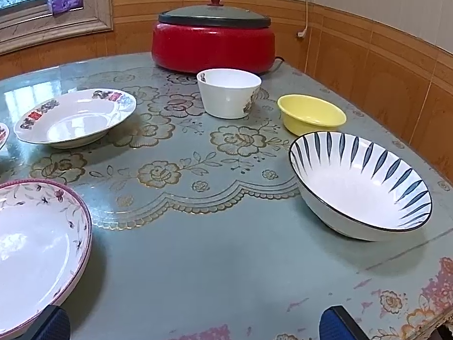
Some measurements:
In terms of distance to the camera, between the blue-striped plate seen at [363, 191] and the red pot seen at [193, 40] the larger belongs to the red pot.
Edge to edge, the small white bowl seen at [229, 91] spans 8.9 centimeters.
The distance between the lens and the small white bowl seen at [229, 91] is 43.8 centimeters.
